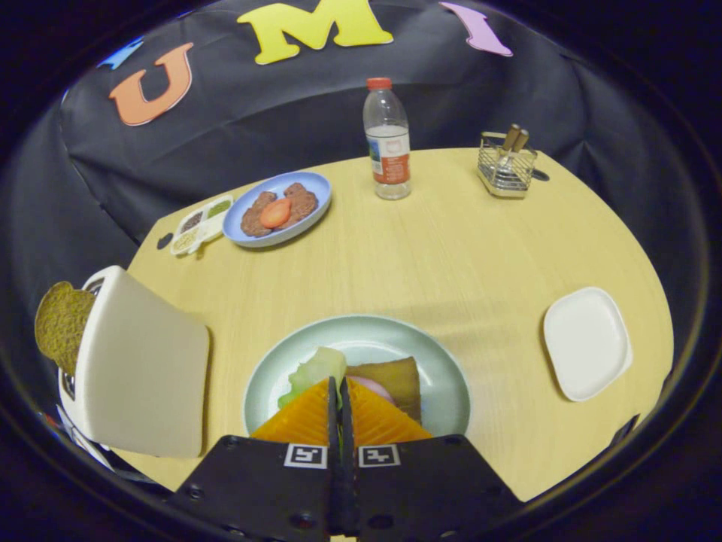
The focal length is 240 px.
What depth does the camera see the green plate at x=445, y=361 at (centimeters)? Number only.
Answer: 19
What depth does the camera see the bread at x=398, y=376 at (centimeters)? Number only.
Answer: 18
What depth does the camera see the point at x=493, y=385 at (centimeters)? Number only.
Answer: 18
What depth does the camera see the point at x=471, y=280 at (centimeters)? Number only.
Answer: 27
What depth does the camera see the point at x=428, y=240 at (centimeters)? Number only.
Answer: 32
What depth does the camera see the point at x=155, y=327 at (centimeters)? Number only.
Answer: 16
